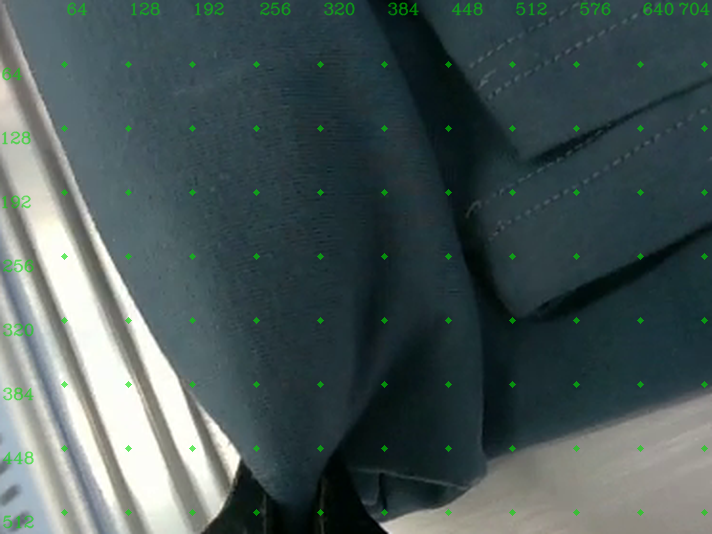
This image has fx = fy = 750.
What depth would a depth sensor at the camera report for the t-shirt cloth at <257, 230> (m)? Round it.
Roughly 0.12 metres

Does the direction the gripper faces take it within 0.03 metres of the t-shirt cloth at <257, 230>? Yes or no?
No

